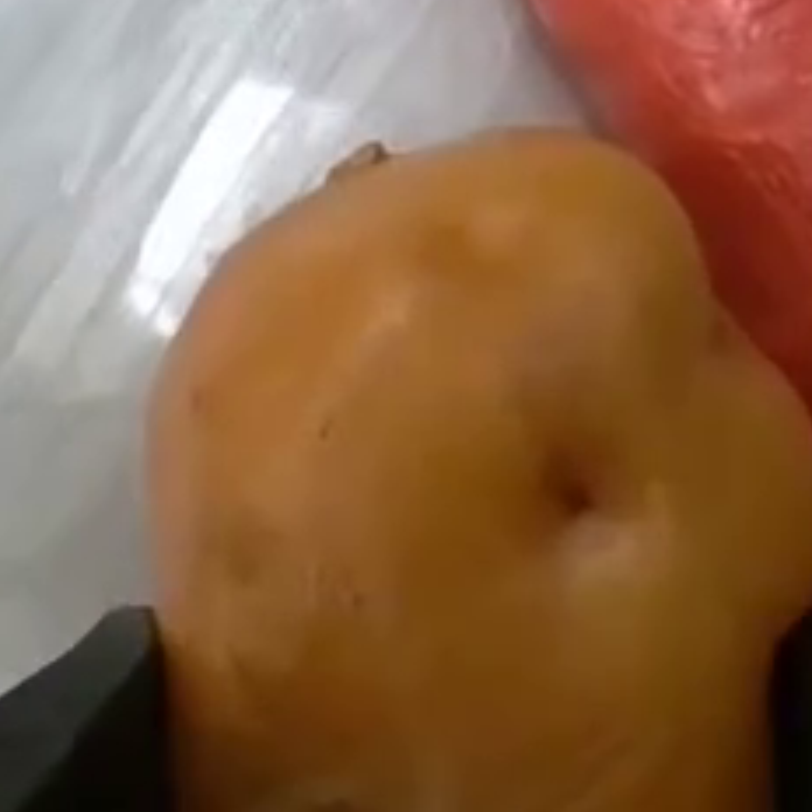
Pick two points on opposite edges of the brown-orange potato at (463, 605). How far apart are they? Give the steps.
Actual size ≈ 5.6 cm
Opposite edges: (159, 605), (810, 605)
Size in the image = 810 - 159 = 651 px
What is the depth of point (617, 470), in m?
0.09
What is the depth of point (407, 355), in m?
0.09
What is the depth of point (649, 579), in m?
0.09
